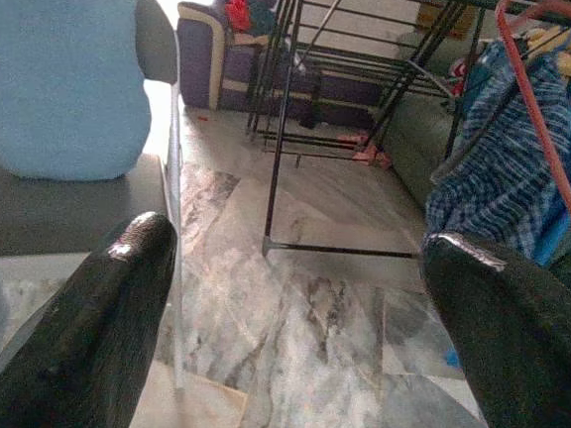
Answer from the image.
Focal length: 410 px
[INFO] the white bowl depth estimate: no white bowl visible
[INFO] camera-nearest of the light blue cushion and the surface at (x=213, y=219): the light blue cushion
